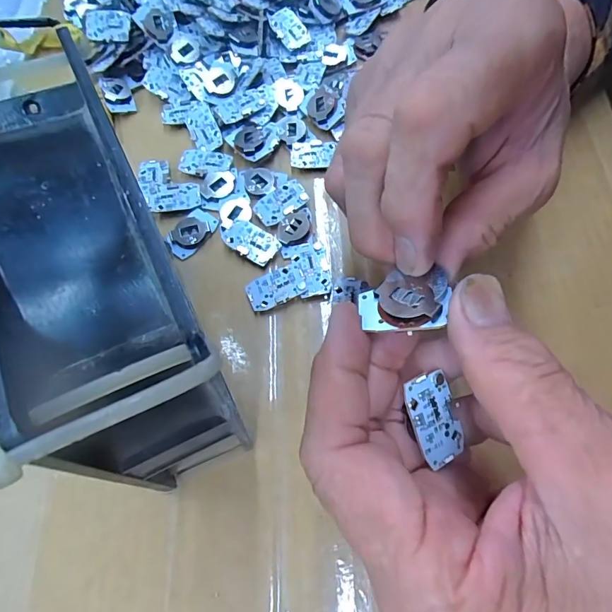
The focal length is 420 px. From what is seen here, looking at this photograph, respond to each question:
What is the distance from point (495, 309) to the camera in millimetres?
122

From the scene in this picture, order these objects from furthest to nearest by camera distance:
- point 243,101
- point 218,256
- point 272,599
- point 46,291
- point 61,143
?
point 243,101, point 218,256, point 272,599, point 61,143, point 46,291

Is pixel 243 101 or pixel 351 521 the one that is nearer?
pixel 351 521

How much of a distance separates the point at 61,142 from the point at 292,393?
13.3 centimetres

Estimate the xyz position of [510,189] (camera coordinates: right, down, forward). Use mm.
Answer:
(70, -40, 144)

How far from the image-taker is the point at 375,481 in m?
0.103

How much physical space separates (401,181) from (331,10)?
233 millimetres

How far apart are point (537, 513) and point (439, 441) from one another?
41 mm

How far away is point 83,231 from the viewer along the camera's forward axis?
0.094 m

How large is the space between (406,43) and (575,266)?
0.145 meters

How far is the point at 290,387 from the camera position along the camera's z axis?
19.8cm

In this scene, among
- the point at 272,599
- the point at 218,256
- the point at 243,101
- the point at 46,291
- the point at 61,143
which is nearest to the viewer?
the point at 46,291

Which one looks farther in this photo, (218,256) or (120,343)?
(218,256)

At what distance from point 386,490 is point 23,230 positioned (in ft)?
0.337

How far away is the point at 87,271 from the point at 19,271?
13 millimetres

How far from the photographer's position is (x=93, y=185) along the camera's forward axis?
0.097 m

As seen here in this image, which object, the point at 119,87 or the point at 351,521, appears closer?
the point at 351,521

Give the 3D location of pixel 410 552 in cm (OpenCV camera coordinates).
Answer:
(2.3, 5.5, 9.3)

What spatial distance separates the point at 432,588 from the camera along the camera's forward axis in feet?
0.292

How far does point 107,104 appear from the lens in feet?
0.863

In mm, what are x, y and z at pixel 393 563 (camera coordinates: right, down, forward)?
(20, 58, 94)

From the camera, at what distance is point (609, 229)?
0.219 meters

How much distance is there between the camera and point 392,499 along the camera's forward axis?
10.0cm
